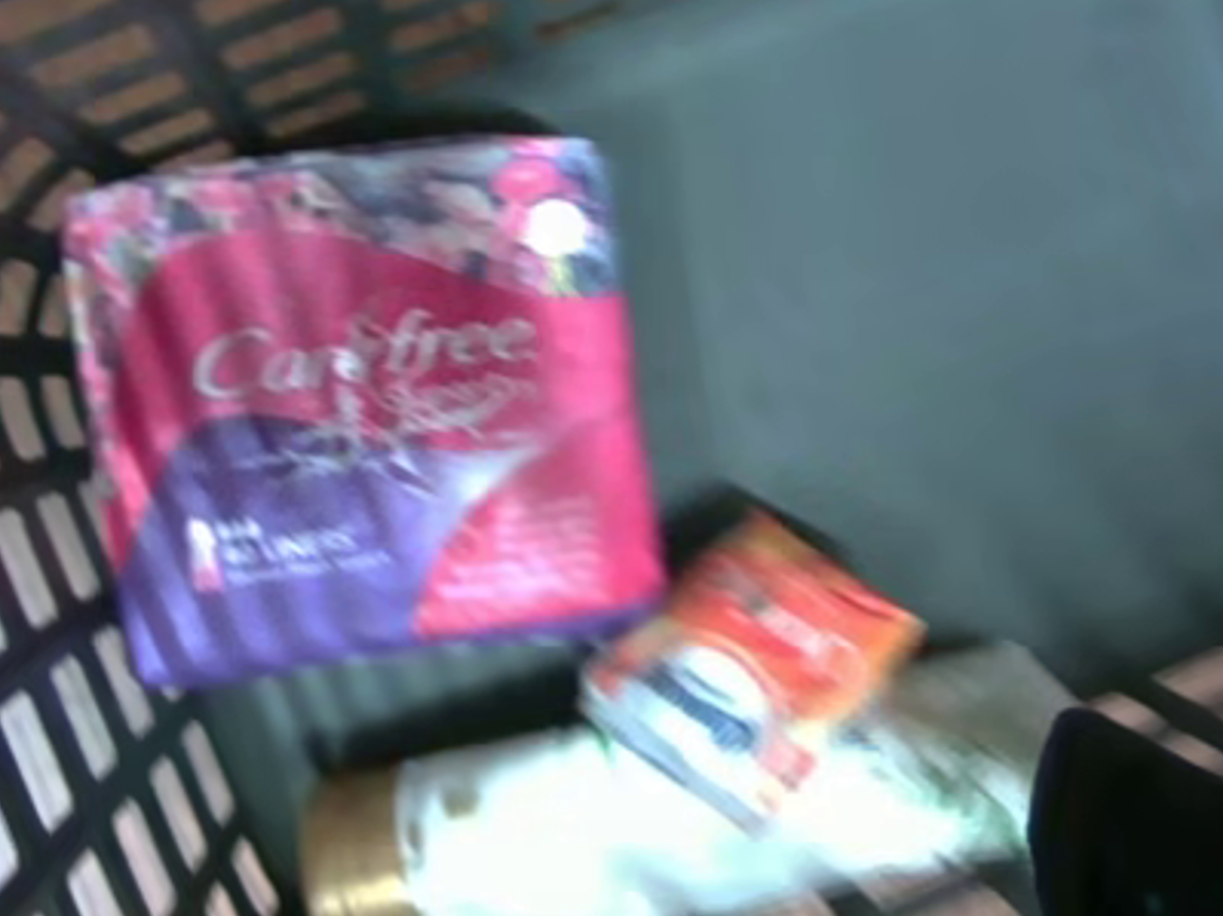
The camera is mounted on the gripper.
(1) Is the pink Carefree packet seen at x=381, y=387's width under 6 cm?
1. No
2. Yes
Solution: 1. No
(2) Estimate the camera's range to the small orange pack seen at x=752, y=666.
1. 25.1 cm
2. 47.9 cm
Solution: 1. 25.1 cm
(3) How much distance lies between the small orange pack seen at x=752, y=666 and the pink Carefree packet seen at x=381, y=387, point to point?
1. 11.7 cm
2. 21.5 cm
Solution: 1. 11.7 cm
